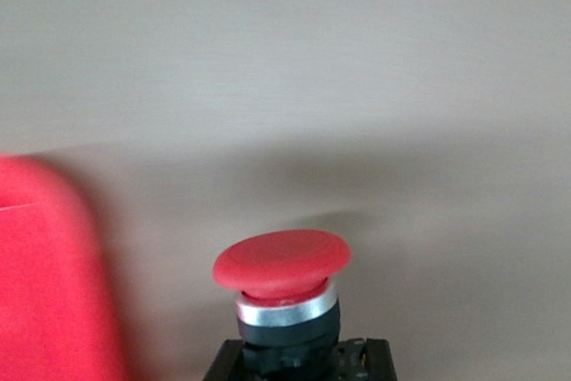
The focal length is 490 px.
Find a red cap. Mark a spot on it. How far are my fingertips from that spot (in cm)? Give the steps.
Where the fingertips would meet: at (304, 368), depth ≈ 16.4 cm
Red cap: at (275, 266), depth ≈ 12.8 cm
Forward = object depth − fingertip depth = 12.8 − 16.4 = -3.6 cm
Right of the fingertips ≈ -0.5 cm
Down from the fingertips ≈ -4.0 cm
Straight-line distance = √(forward² + right² + down²) = √((-3.6)² + (-0.5)² + (-4.0)²) = 5.4 cm
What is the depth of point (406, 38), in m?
0.21
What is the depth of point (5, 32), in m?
0.20
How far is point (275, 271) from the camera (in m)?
0.13
